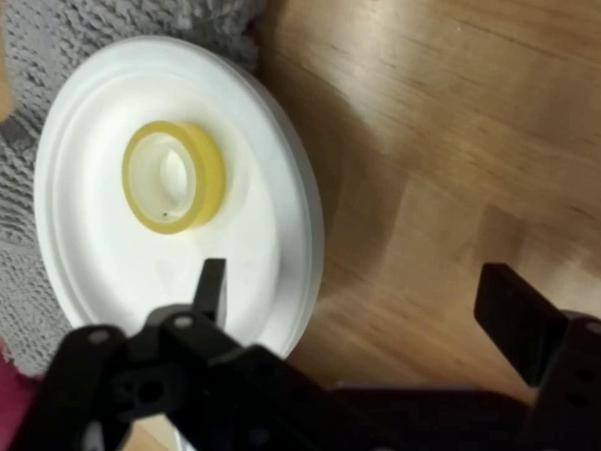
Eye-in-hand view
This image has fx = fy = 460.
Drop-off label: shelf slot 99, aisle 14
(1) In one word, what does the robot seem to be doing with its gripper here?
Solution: Grasping
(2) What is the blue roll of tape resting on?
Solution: The roll of tape is yellow, not blue, and it is resting on a white plate.
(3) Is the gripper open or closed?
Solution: Wide open
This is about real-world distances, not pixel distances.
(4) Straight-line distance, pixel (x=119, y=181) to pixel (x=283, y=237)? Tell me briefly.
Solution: It's about 0.090 m.
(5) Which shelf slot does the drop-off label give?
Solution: The drop-off label gives shelf slot 99.
